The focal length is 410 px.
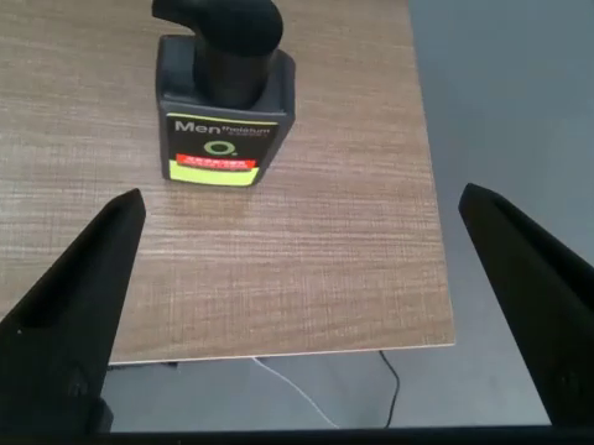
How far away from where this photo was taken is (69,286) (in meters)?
0.08

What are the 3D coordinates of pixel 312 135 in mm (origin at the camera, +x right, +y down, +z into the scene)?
(11, -64, 300)

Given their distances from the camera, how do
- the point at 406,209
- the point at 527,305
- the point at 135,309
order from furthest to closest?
1. the point at 406,209
2. the point at 135,309
3. the point at 527,305

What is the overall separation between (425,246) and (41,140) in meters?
0.27

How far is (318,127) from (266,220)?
0.08 meters

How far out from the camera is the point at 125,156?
0.26 m

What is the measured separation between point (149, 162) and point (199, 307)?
10.0 cm

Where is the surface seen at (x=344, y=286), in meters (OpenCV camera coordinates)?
(0.032, 0.043, 0.279)

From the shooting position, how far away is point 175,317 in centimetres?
24.1

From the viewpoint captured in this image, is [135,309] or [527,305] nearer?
[527,305]

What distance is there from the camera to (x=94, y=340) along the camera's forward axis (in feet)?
0.27

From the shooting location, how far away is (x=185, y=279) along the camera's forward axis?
24.9 centimetres

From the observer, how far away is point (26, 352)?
0.07 metres

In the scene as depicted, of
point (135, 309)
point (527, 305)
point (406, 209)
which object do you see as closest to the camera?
point (527, 305)

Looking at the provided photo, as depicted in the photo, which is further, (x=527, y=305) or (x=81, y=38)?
(x=81, y=38)

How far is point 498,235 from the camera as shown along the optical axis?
0.10 m

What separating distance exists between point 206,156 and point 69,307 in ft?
0.53

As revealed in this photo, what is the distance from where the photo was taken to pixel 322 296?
273mm

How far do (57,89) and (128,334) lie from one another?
0.541 ft

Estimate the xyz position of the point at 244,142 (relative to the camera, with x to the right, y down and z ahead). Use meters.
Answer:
(-0.028, -0.042, 0.213)

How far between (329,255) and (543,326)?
19.5 centimetres

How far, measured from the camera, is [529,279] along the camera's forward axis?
0.304ft
